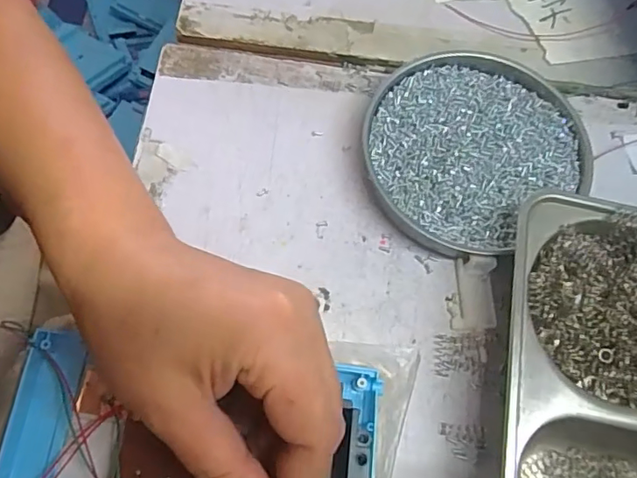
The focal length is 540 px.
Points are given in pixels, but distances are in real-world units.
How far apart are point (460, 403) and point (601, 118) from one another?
0.224 metres

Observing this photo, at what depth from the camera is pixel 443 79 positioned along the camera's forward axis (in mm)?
353

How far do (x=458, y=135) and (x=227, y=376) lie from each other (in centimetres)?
23.4

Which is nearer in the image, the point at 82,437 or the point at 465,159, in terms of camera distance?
the point at 82,437

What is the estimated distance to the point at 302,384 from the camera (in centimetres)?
17.5

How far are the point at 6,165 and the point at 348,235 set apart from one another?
18.5cm

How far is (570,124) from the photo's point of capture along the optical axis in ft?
1.120

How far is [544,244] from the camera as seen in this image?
0.291 meters

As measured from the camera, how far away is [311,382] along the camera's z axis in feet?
0.583

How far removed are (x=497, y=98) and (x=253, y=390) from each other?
26.6 centimetres

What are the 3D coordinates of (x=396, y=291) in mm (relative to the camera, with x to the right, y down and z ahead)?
(46, 31, 317)

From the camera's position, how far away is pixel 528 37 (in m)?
0.379

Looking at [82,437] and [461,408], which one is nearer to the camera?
[82,437]

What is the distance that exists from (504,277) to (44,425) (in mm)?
253

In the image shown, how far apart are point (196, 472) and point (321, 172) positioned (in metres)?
0.203

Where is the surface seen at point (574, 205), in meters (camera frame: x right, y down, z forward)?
(0.140, -0.018, 0.298)

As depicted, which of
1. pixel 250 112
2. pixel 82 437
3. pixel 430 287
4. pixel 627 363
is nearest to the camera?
pixel 82 437

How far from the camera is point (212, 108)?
35.0cm

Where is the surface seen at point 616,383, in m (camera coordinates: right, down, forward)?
(0.148, 0.071, 0.270)

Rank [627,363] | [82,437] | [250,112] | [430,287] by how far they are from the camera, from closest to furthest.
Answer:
[82,437] < [627,363] < [430,287] < [250,112]

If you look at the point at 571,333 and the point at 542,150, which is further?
the point at 542,150

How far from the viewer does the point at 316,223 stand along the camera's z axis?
0.328 m

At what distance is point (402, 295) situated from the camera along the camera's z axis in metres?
0.316
